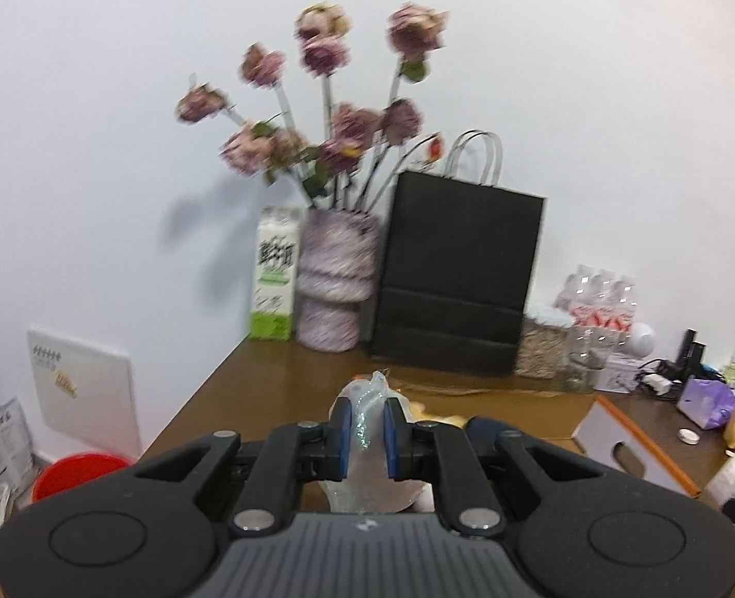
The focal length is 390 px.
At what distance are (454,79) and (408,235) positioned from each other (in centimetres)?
34.3

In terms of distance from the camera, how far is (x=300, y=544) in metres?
0.052

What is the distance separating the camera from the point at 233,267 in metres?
0.763

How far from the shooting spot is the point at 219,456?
0.080m

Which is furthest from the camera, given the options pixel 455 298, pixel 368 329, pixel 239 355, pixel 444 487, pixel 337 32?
pixel 368 329

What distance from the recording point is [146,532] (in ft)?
0.156

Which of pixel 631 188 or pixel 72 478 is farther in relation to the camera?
pixel 72 478

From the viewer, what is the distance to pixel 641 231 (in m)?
0.702

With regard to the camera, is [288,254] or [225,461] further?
[288,254]

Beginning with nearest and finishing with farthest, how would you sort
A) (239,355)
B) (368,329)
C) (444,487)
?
1. (444,487)
2. (239,355)
3. (368,329)

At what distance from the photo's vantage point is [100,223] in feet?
2.458

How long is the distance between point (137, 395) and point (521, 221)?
3.161 feet

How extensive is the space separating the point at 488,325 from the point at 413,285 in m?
0.149

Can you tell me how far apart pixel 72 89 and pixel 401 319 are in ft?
3.306

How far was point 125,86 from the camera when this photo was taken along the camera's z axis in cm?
67.1

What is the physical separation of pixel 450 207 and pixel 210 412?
0.478 m

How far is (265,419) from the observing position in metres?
0.436

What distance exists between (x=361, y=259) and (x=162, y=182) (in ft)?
1.584

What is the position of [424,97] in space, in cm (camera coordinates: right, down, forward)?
(11.0, -39.0, 66.8)

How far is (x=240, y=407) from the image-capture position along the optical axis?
17.73 inches

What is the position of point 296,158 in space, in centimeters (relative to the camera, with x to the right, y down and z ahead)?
(-11.7, -23.0, 59.7)

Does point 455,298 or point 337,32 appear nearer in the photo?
point 337,32

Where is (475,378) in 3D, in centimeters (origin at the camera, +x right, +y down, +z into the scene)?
(19.0, 13.9, 65.2)
